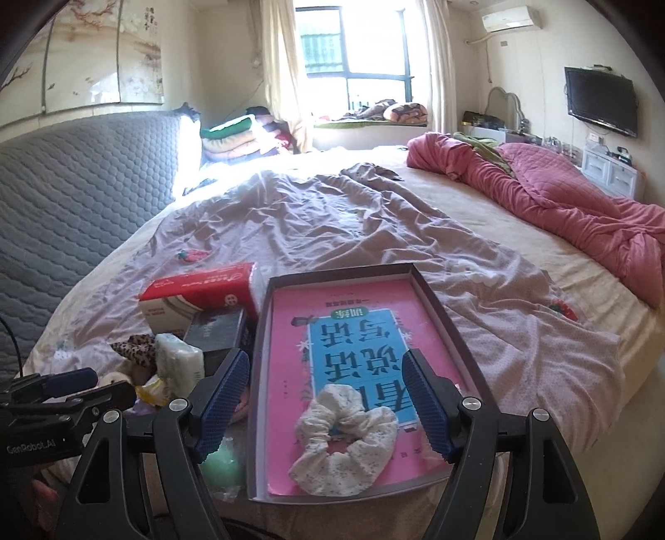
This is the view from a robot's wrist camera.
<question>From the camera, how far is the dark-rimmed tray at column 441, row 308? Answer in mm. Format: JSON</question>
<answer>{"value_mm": 300}</answer>
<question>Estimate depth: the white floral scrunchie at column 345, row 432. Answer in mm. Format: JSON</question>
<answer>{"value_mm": 197}</answer>
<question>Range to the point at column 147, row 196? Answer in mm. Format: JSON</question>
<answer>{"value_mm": 911}</answer>
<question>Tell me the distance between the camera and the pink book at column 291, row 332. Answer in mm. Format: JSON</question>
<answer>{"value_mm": 324}</answer>
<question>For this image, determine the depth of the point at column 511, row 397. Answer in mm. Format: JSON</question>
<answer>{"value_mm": 209}</answer>
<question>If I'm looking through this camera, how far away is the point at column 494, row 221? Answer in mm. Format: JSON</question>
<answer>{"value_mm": 588}</answer>
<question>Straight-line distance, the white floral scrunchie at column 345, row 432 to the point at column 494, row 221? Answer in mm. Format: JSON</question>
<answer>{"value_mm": 667}</answer>
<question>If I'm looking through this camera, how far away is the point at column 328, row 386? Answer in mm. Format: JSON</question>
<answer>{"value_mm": 230}</answer>
